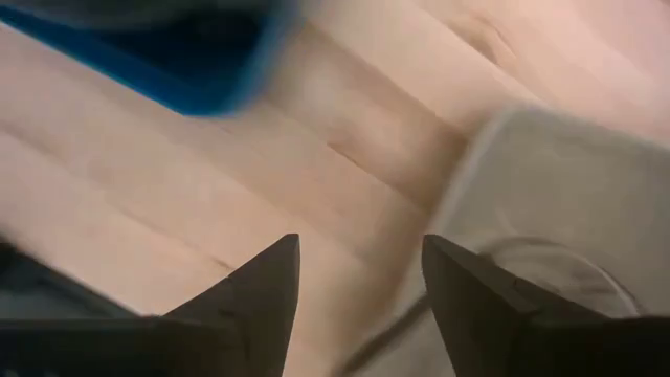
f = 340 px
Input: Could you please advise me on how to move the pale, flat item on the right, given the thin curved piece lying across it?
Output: Move slowly, avoiding snagging the curved piece.
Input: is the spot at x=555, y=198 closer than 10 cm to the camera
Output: no
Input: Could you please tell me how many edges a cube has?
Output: A cube has twelve edges.
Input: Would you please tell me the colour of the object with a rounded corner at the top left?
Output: It is blue.
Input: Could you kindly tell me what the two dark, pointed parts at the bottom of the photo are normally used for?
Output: They look like gripper jaws, which are normally used for grasping and holding things.
